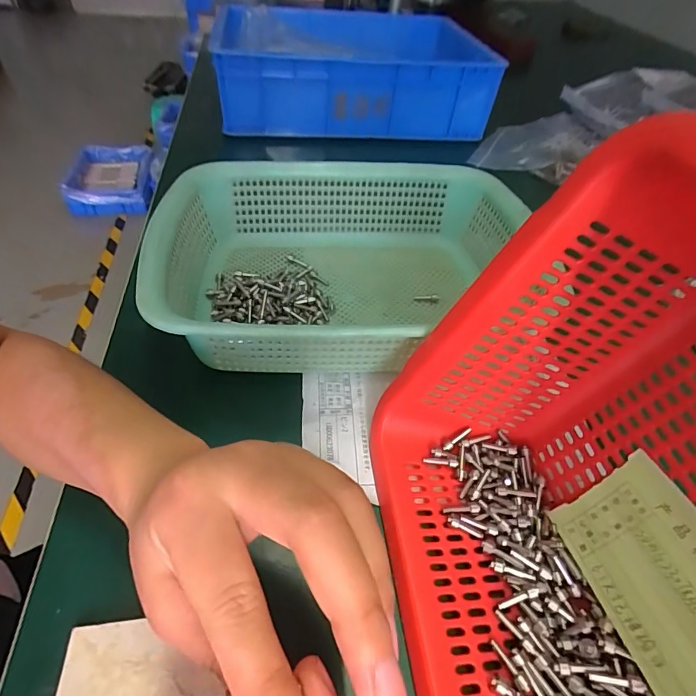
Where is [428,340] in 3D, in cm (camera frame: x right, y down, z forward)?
(4.9, -0.5, 26.4)

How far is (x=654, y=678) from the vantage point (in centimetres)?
19.7

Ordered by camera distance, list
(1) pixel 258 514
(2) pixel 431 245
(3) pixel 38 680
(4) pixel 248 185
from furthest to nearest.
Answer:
(2) pixel 431 245
(4) pixel 248 185
(3) pixel 38 680
(1) pixel 258 514

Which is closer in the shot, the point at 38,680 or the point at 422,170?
the point at 38,680

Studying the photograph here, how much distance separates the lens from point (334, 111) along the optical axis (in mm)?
580

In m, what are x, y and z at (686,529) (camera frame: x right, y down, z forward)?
(0.158, 0.084, 0.206)

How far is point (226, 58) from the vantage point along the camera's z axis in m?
0.494

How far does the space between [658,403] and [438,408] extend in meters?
0.117

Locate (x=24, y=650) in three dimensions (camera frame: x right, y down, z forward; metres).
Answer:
(-0.154, 0.144, 0.205)

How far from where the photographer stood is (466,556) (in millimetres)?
247

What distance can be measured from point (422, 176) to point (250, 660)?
39.4 centimetres

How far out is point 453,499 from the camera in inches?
10.59

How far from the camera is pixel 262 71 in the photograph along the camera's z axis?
1.678 ft

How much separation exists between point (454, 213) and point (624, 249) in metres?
0.247

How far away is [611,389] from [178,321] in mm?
254

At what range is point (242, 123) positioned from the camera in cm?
57.3

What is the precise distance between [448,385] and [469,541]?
3.56 inches

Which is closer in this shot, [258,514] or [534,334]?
[258,514]

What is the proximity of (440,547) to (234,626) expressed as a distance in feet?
0.509

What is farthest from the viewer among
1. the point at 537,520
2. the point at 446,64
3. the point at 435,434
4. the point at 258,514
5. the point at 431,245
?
the point at 446,64

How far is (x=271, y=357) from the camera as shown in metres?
0.300

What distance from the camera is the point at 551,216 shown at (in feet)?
0.649

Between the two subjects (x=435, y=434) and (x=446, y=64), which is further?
(x=446, y=64)
